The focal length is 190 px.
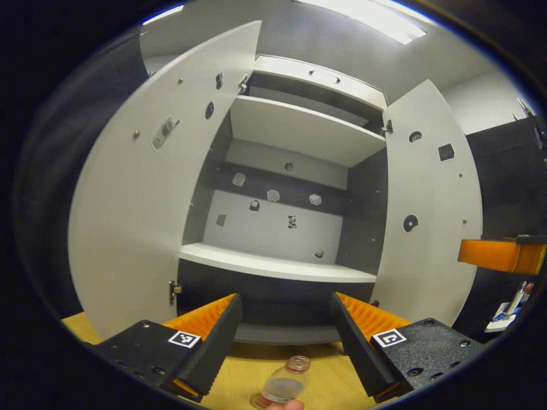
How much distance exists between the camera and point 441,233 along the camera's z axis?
0.219 meters

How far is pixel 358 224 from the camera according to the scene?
1.786 ft

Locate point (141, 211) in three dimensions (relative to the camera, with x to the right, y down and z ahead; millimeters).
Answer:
(-153, 8, 171)

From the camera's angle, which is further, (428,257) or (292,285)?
(292,285)

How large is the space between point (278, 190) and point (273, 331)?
50.7 centimetres

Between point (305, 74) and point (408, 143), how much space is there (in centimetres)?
41.9

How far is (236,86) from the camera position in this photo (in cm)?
36.1

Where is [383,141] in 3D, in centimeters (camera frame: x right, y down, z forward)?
(33.2, -22.4, 45.2)

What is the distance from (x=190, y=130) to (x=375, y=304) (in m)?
0.553

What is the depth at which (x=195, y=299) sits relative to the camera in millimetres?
455

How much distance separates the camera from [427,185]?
0.907 ft

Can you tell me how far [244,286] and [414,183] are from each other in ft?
1.992

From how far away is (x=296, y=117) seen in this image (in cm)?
45.3

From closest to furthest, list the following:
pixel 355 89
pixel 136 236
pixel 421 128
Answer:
pixel 136 236
pixel 421 128
pixel 355 89

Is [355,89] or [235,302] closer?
[235,302]

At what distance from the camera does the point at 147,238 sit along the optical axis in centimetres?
19.1

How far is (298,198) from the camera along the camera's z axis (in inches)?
25.46

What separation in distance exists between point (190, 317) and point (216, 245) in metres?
0.512

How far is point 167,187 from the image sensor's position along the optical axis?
0.750 feet

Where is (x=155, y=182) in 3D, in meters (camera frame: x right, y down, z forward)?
(-0.147, -0.032, 0.192)

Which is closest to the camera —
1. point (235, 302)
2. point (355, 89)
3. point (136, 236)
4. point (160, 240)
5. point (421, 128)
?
point (235, 302)

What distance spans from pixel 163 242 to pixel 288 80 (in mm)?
614

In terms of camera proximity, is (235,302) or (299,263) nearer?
(235,302)
